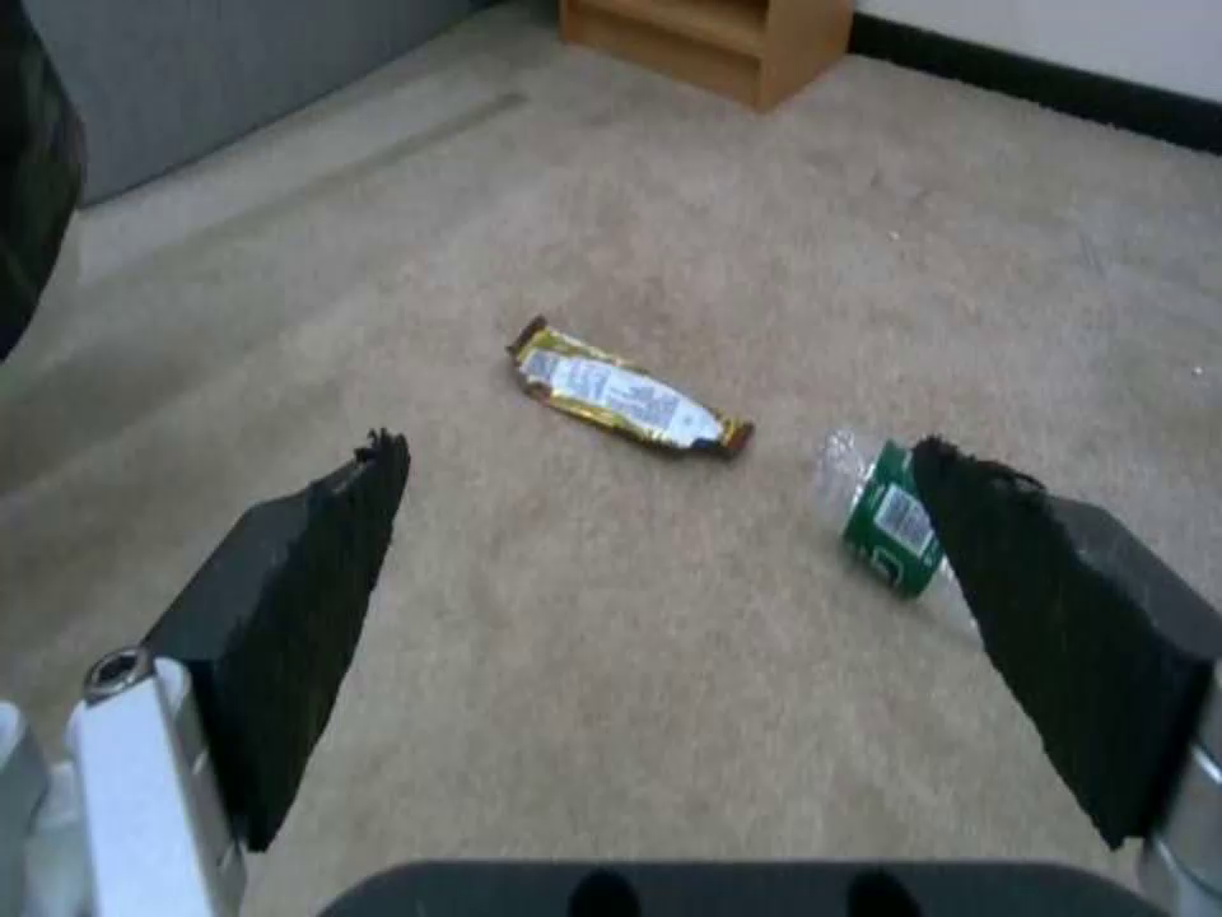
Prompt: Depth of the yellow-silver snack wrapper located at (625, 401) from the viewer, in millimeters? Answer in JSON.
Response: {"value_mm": 491}

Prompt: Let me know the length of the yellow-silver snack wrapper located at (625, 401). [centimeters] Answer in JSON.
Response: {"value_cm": 20.5}

